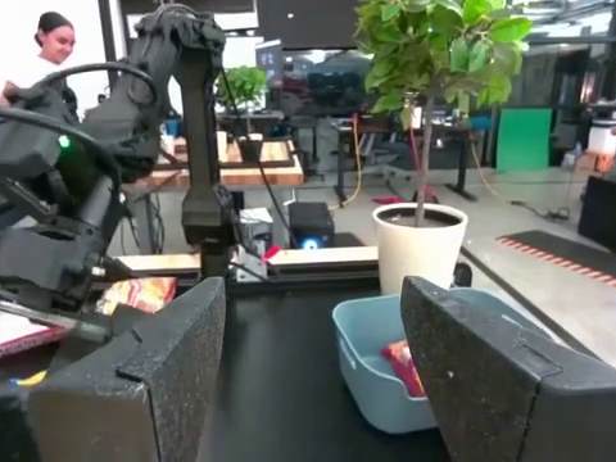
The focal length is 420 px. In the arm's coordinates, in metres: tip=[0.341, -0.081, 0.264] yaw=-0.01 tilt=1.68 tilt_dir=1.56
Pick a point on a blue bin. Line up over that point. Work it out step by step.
Blue bin: pixel (367, 320)
Going straight down, the gripper lands: below the image
Gap right in the image ~ 0.093 m
Gap up in the image ~ 0.353 m
Image right, in the arm's axes = (cos(yaw), sin(yaw)) = (cos(-0.01), sin(-0.01)) = (1.000, -0.010)
Image up, in the arm's axes = (-sin(yaw), cos(yaw)) = (0.010, 1.000)
Move = gap right * image right + gap up * image up = 0.093 * (1.000, -0.010) + 0.353 * (0.010, 1.000) = (0.097, 0.352) m
Goal = tip + move = (0.341, -0.081) + (0.097, 0.352) = (0.438, 0.271) m
Length of the move = sqrt(0.097**2 + 0.352**2) = 0.365 m
Lined up to begin with (within 0.02 m)? 0.365 >= 0.02, so no
